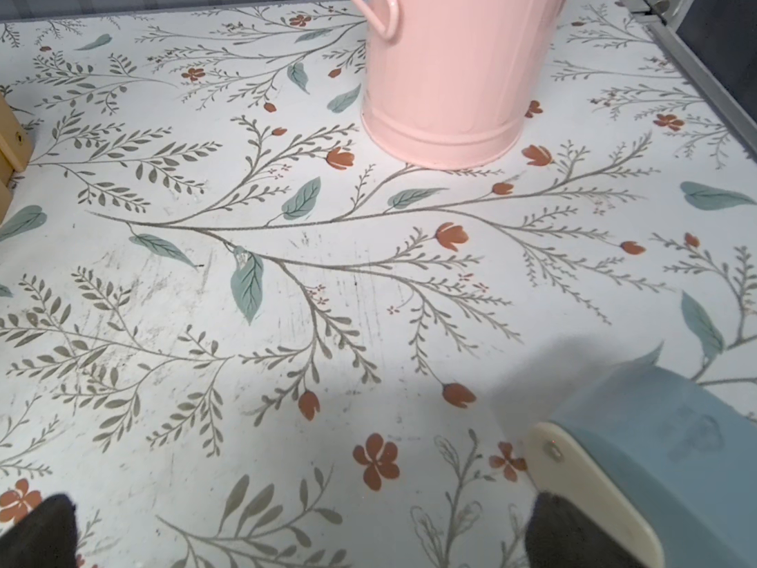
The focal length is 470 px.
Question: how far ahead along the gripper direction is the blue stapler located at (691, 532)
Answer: Approx. 0.5in.

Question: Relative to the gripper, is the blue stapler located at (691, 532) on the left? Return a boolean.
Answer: false

